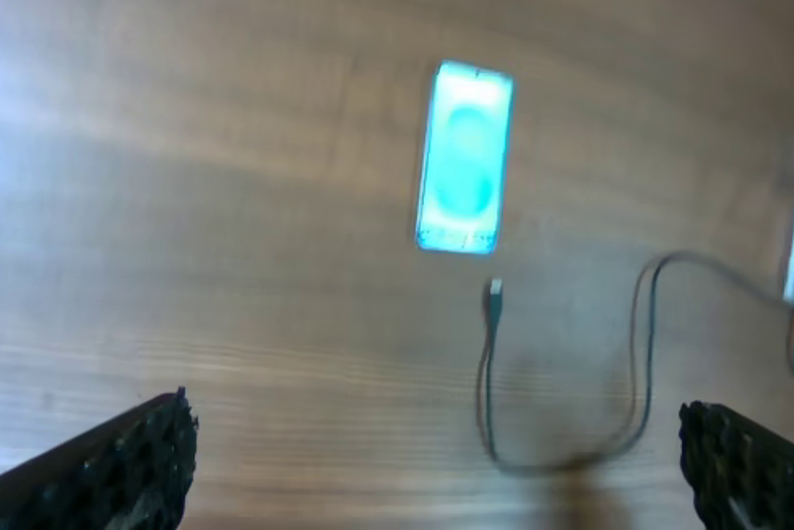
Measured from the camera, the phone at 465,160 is four hundred thirty-two millimetres away.
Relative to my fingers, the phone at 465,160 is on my right.
